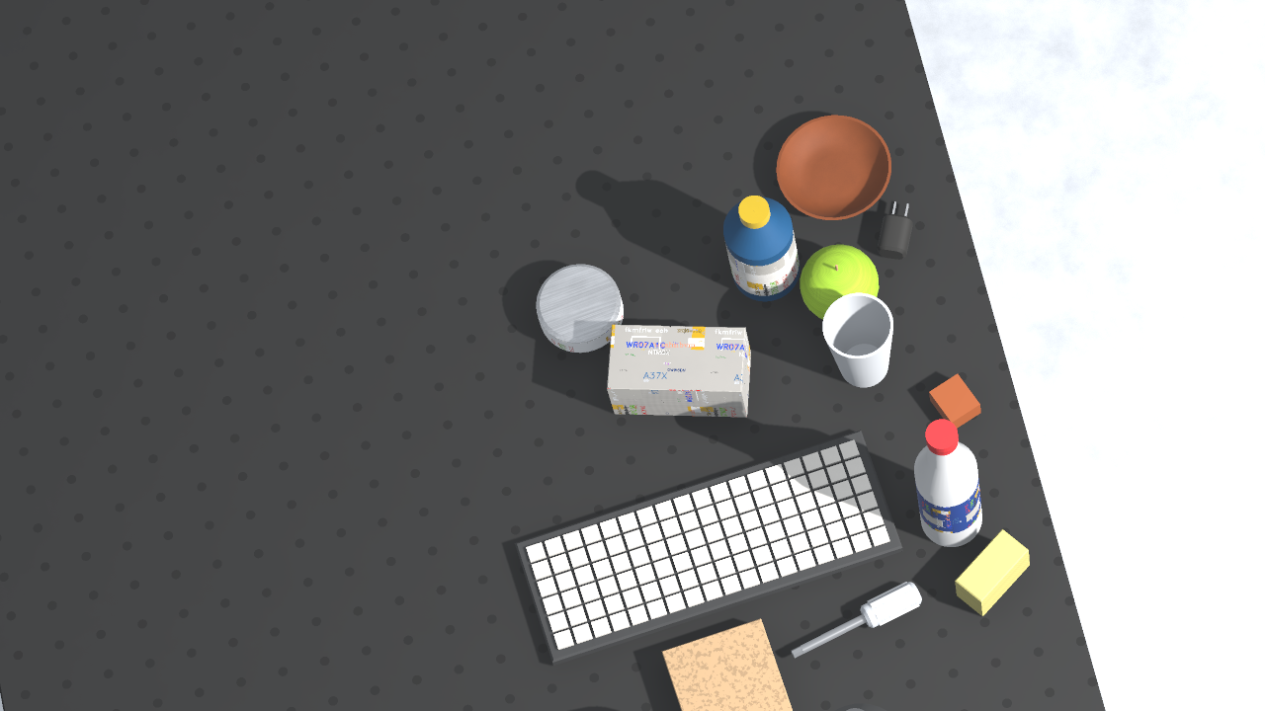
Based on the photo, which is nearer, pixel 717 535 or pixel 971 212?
pixel 717 535

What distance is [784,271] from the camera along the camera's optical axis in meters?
4.412

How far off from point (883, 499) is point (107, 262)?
33.06 inches

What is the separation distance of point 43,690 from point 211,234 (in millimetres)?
505

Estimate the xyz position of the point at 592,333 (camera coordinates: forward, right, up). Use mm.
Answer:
(4433, -40, 22)

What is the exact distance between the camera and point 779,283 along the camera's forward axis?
14.538 feet

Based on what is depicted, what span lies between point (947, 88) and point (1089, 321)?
344 mm

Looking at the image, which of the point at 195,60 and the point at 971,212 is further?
the point at 971,212

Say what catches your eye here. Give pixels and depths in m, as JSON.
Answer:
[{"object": "screwdriver", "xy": [872, 614], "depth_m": 4.304}, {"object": "can", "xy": [579, 308], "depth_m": 4.444}]

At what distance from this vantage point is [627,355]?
438.2cm

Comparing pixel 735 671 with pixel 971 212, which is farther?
pixel 971 212

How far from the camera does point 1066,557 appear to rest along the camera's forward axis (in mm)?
5073

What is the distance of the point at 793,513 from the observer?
4.359 metres

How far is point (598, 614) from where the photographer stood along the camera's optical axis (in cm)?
434.1

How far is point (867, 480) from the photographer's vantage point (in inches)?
171.79

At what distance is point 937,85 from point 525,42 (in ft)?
2.800

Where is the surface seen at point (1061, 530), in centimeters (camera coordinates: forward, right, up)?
(508.6, 48.9, -20.0)

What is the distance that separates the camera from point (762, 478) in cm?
437.6
